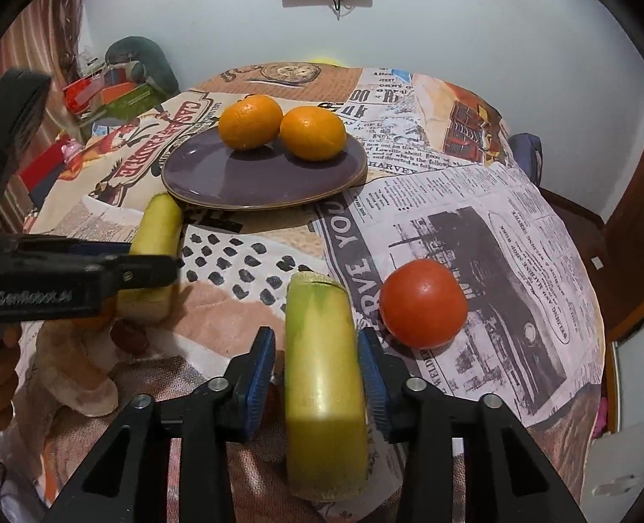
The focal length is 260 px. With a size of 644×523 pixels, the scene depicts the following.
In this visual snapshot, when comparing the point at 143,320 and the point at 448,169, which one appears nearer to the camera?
the point at 143,320

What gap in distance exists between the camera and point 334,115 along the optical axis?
0.223m

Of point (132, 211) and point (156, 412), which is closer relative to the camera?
point (156, 412)

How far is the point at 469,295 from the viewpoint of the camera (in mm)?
158

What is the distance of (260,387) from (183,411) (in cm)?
2.8

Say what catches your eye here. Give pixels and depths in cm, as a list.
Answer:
- newspaper-print cloth [470, 229]: 19.1 cm
- red tomato [423, 303]: 11.9 cm
- plate [254, 182]: 21.8 cm

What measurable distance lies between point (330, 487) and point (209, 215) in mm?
200

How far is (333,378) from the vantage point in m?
0.093

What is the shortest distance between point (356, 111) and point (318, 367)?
37.6 cm

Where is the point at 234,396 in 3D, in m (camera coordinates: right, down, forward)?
(-0.027, 0.041, 0.070)

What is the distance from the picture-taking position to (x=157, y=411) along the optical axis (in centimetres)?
5.9

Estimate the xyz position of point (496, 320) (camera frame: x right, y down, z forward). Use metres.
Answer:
(0.119, 0.038, 0.145)

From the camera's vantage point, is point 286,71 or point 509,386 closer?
point 509,386

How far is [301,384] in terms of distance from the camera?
0.093 m

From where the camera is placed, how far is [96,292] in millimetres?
73

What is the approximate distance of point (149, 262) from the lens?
11.9cm

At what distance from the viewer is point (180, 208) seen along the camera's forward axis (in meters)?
0.187

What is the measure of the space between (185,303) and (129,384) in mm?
64
